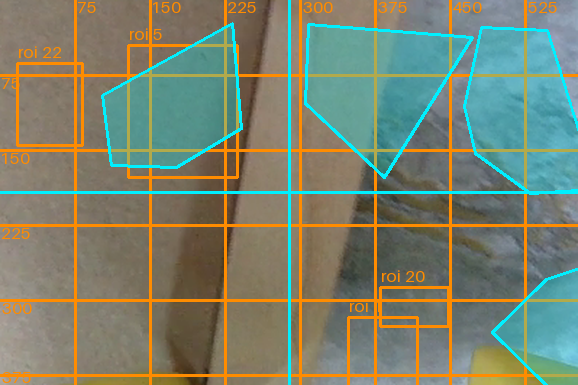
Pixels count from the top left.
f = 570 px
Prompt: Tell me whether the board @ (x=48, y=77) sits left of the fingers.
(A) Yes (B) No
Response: A

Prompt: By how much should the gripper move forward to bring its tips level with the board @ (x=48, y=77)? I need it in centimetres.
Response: 0.8 cm

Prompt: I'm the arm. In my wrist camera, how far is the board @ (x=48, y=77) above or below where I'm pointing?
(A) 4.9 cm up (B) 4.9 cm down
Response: A

